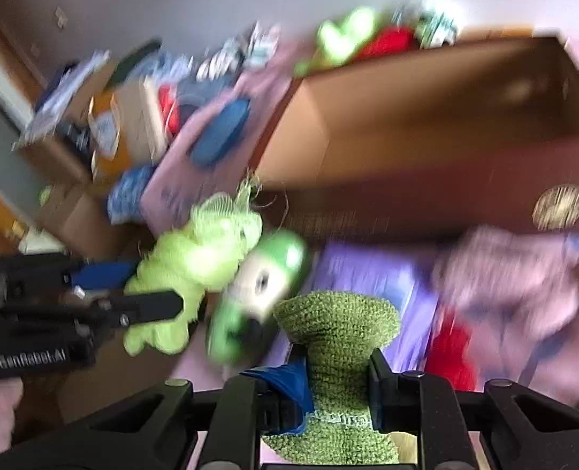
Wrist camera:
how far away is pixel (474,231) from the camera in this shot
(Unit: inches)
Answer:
~11.4 in.
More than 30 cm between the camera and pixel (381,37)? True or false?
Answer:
True.
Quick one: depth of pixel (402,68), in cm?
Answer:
~42.2 cm.
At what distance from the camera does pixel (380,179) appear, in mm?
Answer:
~289 mm.
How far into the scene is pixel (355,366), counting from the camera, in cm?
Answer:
~12.5 cm.
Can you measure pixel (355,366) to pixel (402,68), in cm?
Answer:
~39.5 cm.
